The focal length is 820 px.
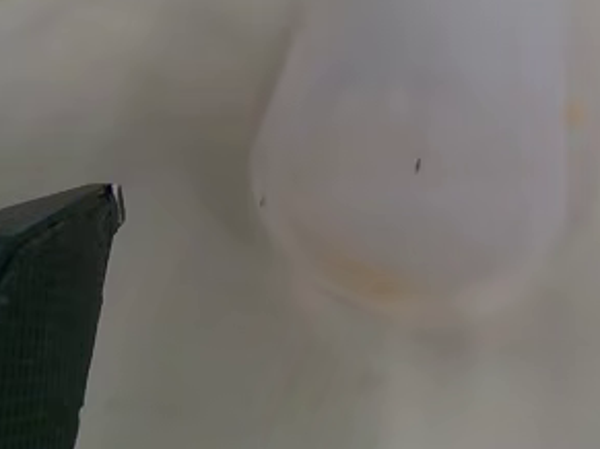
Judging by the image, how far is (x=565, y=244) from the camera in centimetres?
22.0

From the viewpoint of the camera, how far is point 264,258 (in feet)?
0.711

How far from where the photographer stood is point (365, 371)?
0.197 meters

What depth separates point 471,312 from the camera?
0.207 m

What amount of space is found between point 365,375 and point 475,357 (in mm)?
27

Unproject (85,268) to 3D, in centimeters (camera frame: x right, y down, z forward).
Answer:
(-2.3, 0.5, 9.2)

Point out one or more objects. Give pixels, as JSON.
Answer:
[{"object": "bottle", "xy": [429, 36]}]

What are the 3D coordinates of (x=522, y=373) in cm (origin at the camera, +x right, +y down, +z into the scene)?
(5.3, 3.6, 19.6)

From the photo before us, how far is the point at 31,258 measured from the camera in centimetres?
7.8

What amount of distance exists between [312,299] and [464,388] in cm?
4.4

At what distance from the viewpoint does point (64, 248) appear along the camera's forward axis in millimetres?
86

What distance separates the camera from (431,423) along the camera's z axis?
0.188 m

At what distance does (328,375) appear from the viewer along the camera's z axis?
196mm
